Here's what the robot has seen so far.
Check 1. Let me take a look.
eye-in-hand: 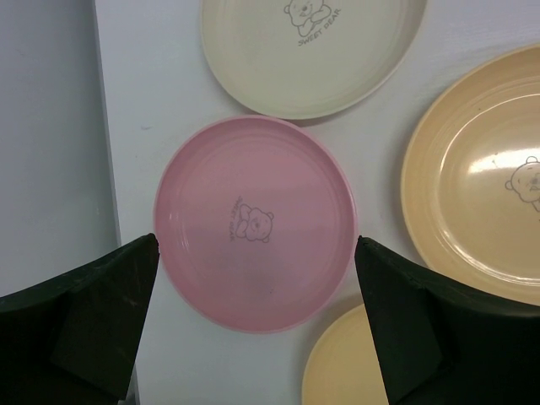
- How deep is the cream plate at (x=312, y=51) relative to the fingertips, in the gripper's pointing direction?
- roughly 21.2cm
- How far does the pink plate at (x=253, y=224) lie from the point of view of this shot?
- roughly 31.9cm
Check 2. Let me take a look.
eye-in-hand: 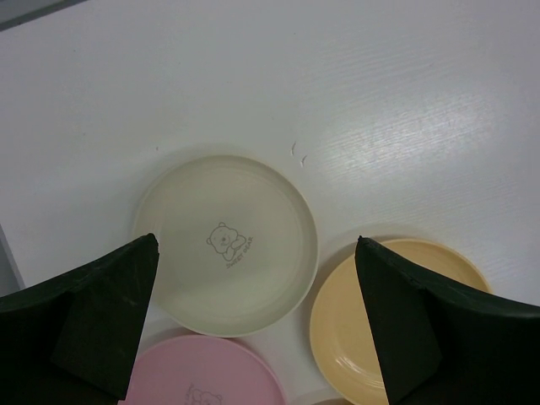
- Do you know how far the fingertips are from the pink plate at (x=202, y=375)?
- roughly 30.8cm
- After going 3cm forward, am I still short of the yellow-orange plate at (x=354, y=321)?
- yes
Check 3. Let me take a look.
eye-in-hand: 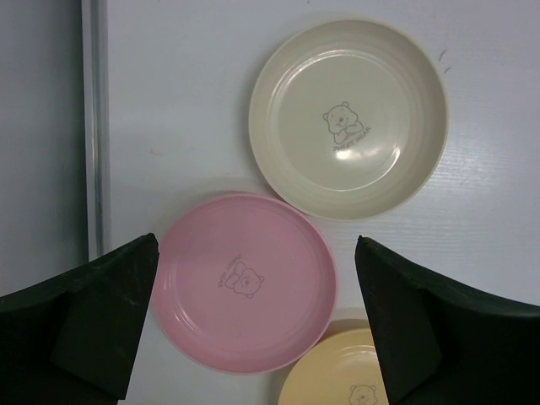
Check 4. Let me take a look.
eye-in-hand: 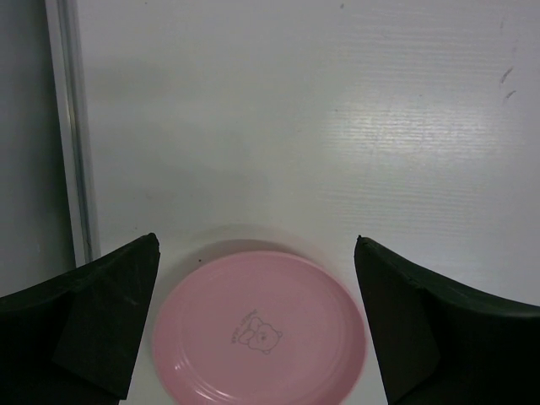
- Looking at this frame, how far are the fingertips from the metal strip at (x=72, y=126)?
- roughly 22.9cm
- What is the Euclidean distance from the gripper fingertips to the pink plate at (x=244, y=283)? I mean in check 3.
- roughly 23.1cm
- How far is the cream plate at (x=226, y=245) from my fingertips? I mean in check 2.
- roughly 22.5cm
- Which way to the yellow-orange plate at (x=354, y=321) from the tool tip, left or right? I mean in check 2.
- right
